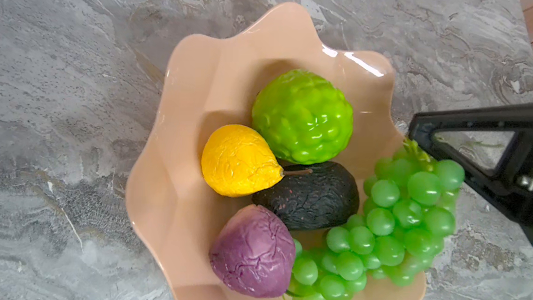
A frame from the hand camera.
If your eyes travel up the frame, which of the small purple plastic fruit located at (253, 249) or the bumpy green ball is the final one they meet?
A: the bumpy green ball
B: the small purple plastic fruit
A: the bumpy green ball
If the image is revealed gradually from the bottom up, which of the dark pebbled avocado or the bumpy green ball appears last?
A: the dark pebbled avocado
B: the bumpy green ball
B: the bumpy green ball
